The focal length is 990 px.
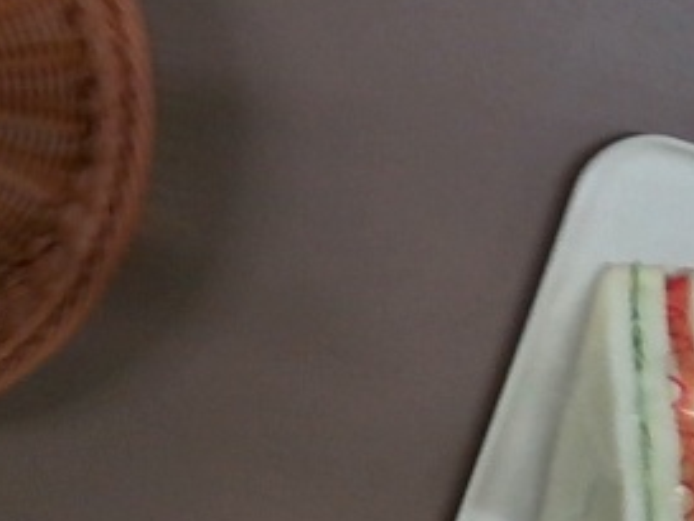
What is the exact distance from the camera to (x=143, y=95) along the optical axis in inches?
15.41

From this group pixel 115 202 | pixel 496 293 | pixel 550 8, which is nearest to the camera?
pixel 115 202

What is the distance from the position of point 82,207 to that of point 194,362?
0.310ft

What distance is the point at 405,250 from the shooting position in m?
0.46

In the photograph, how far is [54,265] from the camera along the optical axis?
43.6 cm

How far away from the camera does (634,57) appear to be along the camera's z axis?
0.44 metres

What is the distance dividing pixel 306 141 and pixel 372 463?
0.16m

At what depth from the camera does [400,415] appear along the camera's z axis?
48.1 cm

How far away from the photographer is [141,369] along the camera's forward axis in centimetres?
47.7

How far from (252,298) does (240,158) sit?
6.7cm

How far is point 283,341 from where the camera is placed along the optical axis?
0.47 m

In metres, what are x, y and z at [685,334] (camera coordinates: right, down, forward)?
(0.148, 0.032, 0.443)

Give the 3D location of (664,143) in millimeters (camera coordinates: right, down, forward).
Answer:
(141, -52, 442)

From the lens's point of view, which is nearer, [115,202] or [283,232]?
[115,202]

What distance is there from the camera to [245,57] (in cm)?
44.2

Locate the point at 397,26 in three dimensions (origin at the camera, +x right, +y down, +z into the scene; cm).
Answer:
(2.2, -10.5, 43.7)

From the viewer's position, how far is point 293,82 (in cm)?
44.4

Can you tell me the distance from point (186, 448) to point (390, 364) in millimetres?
108

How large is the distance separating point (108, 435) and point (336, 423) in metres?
0.11

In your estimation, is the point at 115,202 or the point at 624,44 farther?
the point at 624,44

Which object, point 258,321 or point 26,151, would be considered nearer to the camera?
point 26,151

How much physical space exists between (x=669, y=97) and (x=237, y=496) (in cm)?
27.8

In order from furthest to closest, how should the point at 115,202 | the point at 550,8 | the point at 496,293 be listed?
the point at 496,293 > the point at 550,8 > the point at 115,202
